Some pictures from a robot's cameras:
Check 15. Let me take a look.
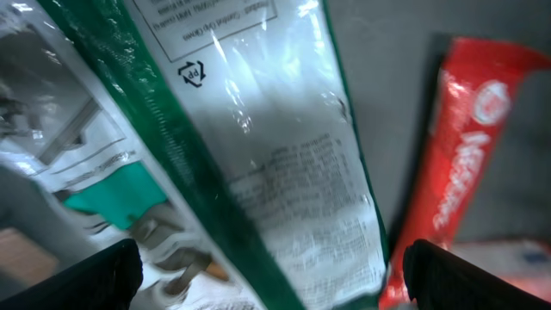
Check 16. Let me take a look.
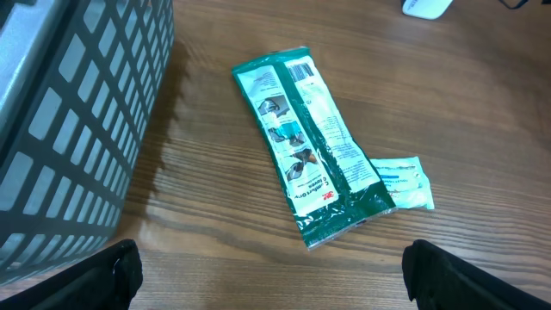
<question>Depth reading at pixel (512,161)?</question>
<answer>19.1 inches</answer>
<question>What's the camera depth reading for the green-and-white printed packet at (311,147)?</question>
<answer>15.7 inches</answer>
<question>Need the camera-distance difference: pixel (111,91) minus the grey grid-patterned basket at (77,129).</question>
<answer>1.6 inches</answer>
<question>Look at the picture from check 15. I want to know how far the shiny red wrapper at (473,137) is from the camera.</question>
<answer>4.5 inches</answer>
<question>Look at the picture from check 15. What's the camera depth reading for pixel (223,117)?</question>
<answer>4.2 inches</answer>
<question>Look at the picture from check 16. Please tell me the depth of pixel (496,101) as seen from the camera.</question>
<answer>20.9 inches</answer>
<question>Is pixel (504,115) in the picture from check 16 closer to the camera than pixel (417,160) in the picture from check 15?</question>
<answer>nope</answer>
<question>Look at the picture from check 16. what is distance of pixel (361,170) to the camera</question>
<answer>15.2 inches</answer>
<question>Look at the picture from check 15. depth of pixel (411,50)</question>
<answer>3.9 inches</answer>
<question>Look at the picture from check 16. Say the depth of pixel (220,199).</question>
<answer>14.7 inches</answer>
